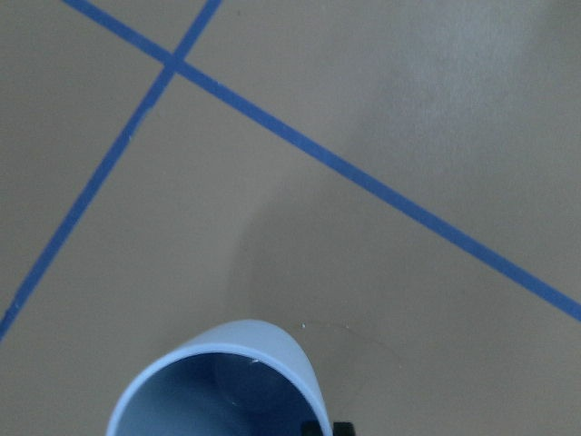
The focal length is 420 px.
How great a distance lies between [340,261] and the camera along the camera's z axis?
30.3 cm

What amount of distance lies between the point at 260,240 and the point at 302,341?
7.9 cm

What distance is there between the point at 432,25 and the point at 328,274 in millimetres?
205

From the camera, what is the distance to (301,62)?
0.321 meters

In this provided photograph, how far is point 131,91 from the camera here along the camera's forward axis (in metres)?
0.325

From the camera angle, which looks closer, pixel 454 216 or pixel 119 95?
pixel 454 216

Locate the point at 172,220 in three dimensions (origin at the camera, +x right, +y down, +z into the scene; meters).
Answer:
(-0.089, 0.003, 0.313)

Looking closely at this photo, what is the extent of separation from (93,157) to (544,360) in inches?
14.09

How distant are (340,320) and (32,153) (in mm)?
268

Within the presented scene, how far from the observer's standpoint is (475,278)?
29.6cm

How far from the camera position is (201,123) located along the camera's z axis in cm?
32.0

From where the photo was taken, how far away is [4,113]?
32.9cm

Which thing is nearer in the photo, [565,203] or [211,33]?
[565,203]

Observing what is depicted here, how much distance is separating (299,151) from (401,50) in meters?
0.110

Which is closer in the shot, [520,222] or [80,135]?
[520,222]

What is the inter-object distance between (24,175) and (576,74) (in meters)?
0.424

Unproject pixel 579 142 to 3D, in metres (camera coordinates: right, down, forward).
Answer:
(0.210, -0.054, 0.303)

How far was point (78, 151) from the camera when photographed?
1.058ft

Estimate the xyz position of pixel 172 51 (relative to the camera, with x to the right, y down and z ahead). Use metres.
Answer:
(-0.093, -0.129, 0.327)

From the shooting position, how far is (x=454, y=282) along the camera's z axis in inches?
11.69

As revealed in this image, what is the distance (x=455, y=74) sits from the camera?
31.4 centimetres
